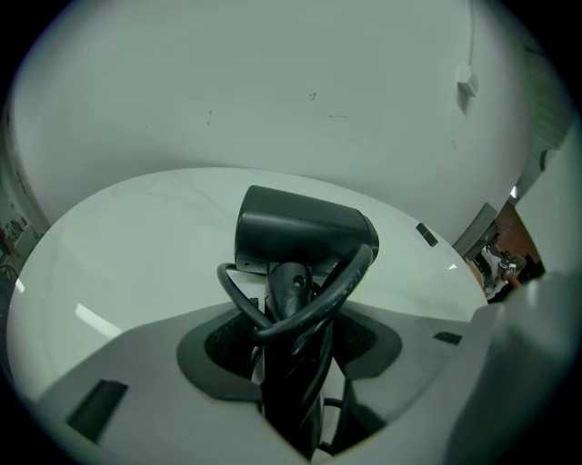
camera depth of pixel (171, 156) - 30.4 cm
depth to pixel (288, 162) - 36.5 cm
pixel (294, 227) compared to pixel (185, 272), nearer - Pixel (294, 227)
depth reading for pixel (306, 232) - 10.6 cm
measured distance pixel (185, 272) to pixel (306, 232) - 15.1 cm
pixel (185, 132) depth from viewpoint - 26.9 cm
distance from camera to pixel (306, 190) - 34.2 cm
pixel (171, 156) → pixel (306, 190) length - 41.9 cm
